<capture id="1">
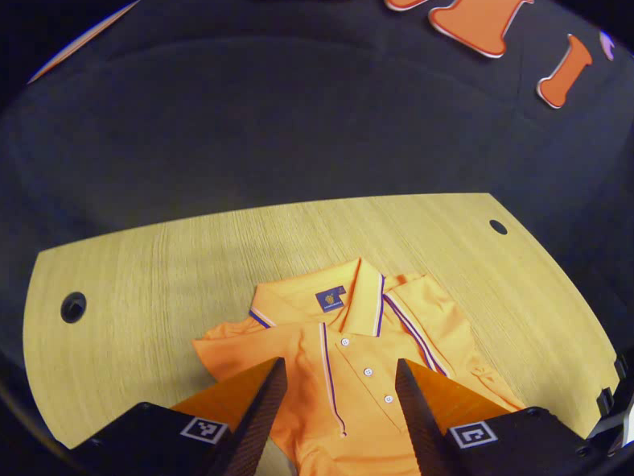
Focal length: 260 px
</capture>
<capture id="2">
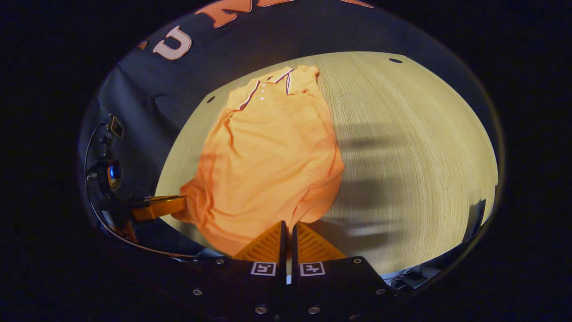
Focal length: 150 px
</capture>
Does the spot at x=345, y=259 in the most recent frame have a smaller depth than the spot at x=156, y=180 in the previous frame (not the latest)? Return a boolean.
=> True
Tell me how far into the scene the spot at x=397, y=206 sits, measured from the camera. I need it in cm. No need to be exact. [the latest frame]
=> 12 centimetres
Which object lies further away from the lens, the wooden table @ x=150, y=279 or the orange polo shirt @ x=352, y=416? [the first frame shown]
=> The wooden table
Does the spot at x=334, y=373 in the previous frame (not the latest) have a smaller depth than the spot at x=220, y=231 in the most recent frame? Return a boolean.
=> False
